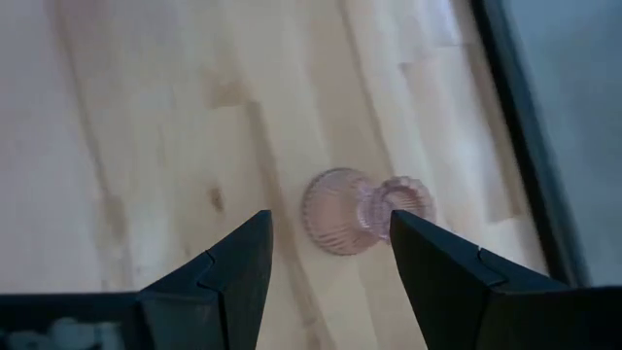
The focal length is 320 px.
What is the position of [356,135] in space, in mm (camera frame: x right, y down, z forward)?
(39, -31, 265)

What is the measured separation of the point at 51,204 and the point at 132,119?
0.075 metres

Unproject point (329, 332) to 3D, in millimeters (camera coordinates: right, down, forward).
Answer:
(16, 121, 241)

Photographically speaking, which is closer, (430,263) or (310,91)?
(430,263)

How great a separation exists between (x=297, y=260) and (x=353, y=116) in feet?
0.410

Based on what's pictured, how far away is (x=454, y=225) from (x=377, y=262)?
0.265 ft

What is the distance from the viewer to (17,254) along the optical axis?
0.196m

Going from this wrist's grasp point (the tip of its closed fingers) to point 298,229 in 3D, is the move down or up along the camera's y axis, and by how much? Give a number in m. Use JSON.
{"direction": "down", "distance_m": 0.025}

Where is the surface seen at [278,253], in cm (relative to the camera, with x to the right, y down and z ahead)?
(-2.3, 6.0, 23.7)

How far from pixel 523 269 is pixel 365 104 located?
0.218 metres

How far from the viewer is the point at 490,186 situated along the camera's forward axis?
11.56 inches

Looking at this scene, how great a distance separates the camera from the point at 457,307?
7.0 centimetres

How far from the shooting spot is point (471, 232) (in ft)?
0.928

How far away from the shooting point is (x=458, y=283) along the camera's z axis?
7.0 centimetres

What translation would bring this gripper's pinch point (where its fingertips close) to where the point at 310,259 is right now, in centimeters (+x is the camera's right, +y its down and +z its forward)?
(-1.0, 4.8, 13.4)

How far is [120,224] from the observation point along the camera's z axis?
0.212 metres

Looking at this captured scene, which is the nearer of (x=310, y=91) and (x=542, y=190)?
(x=310, y=91)

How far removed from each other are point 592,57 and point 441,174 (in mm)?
236

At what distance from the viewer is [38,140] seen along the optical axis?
205mm

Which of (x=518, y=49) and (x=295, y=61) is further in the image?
(x=518, y=49)

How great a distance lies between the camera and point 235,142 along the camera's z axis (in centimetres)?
23.8

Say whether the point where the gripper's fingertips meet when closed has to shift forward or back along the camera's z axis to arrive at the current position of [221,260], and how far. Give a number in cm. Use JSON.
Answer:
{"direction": "back", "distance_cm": 4.0}

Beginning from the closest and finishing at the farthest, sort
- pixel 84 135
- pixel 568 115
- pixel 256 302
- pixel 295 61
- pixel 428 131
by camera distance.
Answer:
pixel 256 302 → pixel 84 135 → pixel 295 61 → pixel 428 131 → pixel 568 115

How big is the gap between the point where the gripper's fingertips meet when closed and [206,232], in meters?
0.146

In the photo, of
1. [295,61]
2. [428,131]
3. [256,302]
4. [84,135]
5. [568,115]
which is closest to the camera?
[256,302]

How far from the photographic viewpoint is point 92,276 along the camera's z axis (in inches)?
8.06

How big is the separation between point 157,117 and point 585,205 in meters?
0.395
